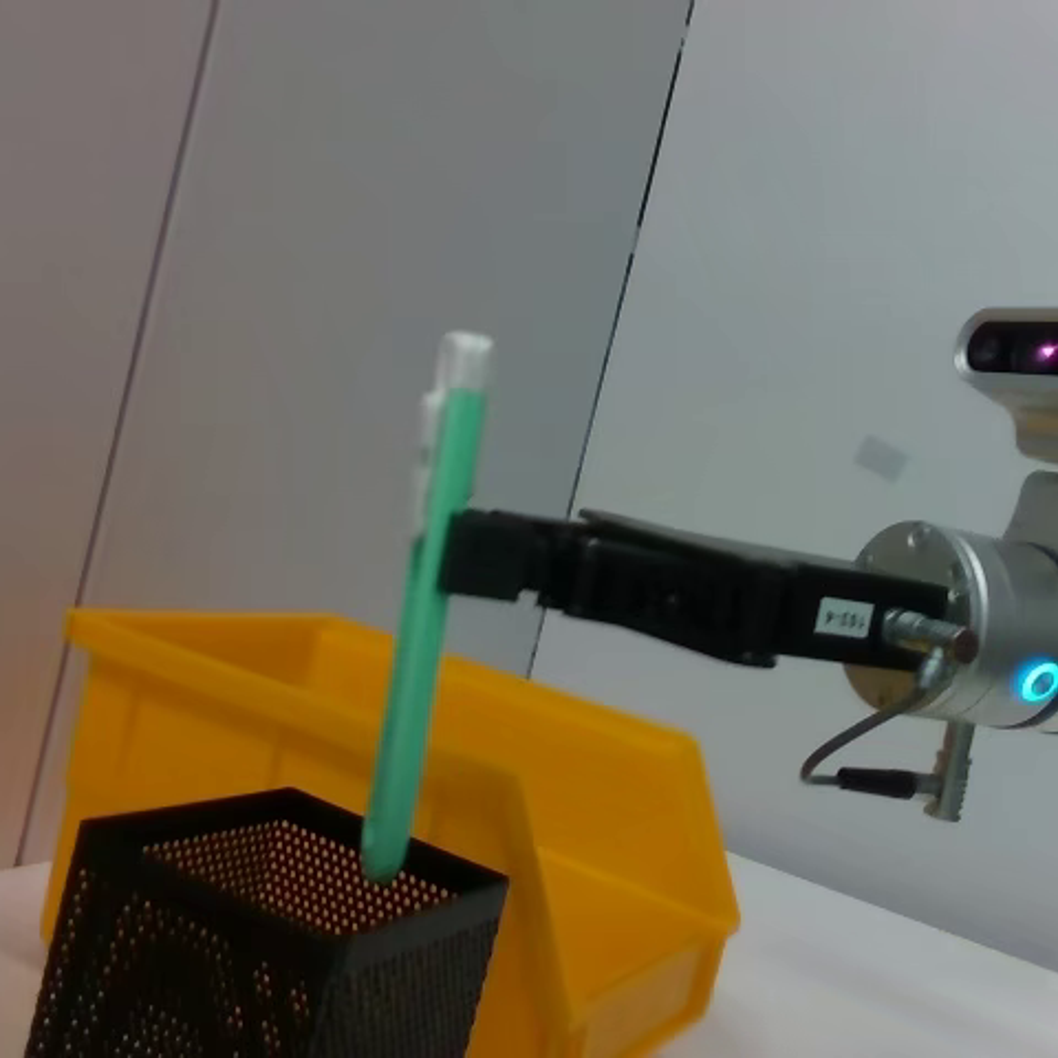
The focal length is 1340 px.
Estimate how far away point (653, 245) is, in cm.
92.5
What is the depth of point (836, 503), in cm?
87.9
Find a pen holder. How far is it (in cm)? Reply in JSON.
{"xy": [225, 926], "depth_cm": 27.7}
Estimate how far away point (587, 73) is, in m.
0.812
